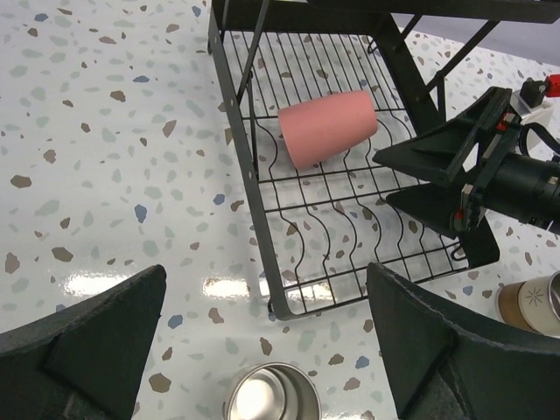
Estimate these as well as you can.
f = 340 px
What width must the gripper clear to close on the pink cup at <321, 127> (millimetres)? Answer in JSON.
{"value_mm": 68}
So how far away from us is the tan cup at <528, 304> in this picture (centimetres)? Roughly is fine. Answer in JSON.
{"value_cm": 42}
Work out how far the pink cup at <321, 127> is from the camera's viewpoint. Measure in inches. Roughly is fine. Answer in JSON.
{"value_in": 15}
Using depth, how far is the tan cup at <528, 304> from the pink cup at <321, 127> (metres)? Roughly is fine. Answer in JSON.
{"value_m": 0.34}
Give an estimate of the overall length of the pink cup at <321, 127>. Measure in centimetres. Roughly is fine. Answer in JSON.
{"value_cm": 11}
